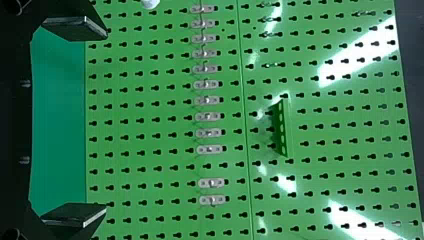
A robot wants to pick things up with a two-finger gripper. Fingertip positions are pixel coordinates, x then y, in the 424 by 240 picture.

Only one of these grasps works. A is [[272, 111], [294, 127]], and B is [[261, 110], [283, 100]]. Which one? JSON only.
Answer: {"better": "A", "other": "finger_hits_object"}

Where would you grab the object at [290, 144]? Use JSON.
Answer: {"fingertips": [[274, 130], [294, 125]]}

